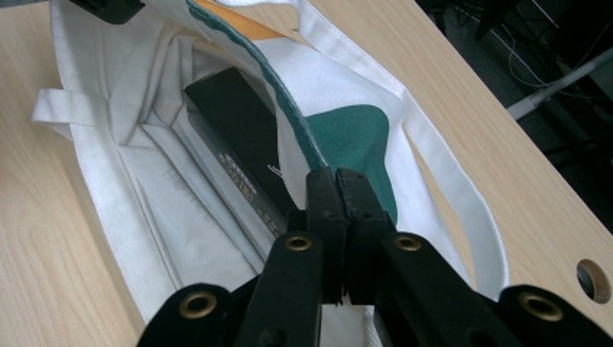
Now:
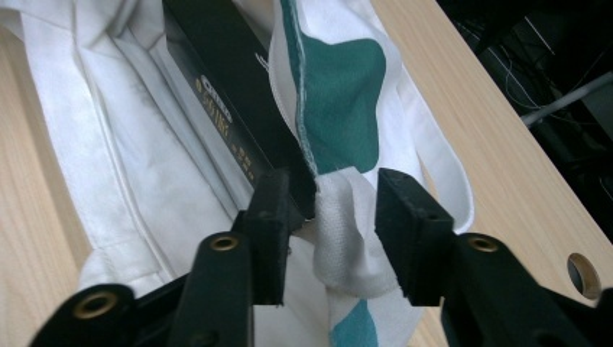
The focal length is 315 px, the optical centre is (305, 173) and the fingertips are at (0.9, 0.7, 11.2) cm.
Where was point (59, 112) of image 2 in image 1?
[109, 207]
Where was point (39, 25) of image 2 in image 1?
[84, 130]
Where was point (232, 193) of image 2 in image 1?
[261, 252]
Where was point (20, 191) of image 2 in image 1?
[85, 276]
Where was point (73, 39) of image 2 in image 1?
[110, 136]
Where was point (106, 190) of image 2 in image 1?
[154, 271]
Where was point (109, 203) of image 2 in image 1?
[157, 283]
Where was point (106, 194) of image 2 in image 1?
[154, 276]
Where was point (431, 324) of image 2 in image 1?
out of view
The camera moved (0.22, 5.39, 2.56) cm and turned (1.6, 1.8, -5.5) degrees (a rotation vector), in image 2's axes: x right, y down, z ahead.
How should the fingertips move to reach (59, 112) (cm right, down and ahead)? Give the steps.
In image 1: (109, 207)
Lens distortion: small
Corrected for the turn = (109, 207) rotated by (-1.6, -1.8, 5.5) degrees = (92, 197)
Disparity in y = 197 - 112 = 85 px
Pixels from centre = 197 - 173 = 24 px
Depth = (focal length * move down - pixels from centre * move ahead) / disparity = (315 * 5.39 - 24 * 2.56) / 85 = (1697.85 - 61.44) / 85 = 1636.41 / 85 = 19.3 cm
Right of the camera = (x - centre x) * depth / focal length = (59 - 305) * 19.3 / 315 = -15.1 cm
Down from the camera = (y - centre y) * depth / focal length = (112 - 173) * 19.3 / 315 = -3.7 cm
Offset = (right, down, depth) - fingertips = (-15.1, -3.7, 19.3) - (0.9, 0.7, 11.2) = (-16.0, -4.4, 8.1) cm
Between the fingers? no
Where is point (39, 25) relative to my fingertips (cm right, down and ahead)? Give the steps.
In image 1: (84, 130)
Lens distortion: small
Corrected for the turn = (84, 130) rotated by (-1.6, -1.8, 5.5) degrees = (75, 116)
Disparity in y = 116 - 25 = 91 px
Pixels from centre = 116 - 173 = -57 px
Depth = (focal length * move down - pixels from centre * move ahead) / disparity = (315 * 5.39 - (-57) * 2.56) / 91 = (1697.85 - (-145.92)) / 91 = 1843.77 / 91 = 20.3 cm
Right of the camera: about -17.3 cm
Down from the camera: about -9.6 cm
Offset = (right, down, depth) - fingertips = (-17.3, -9.6, 20.3) - (0.9, 0.7, 11.2) = (-18.2, -10.3, 9.1) cm
Between the fingers? no
